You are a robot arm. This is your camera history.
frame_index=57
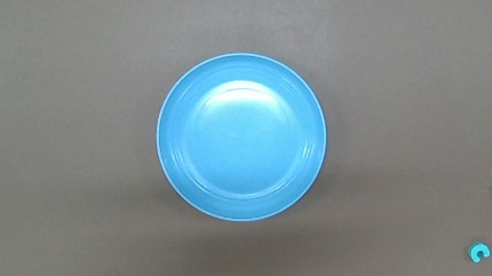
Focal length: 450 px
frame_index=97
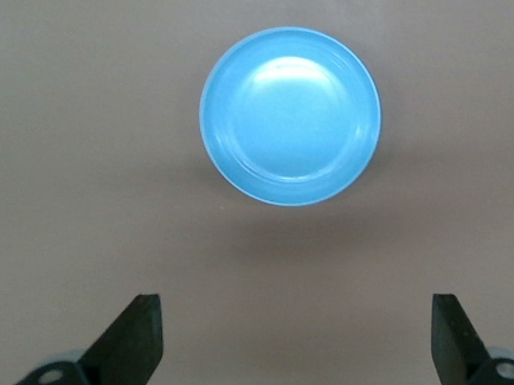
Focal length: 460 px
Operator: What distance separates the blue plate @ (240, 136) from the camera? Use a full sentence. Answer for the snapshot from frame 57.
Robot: The distance between the lens and the blue plate @ (240, 136) is 537 millimeters.
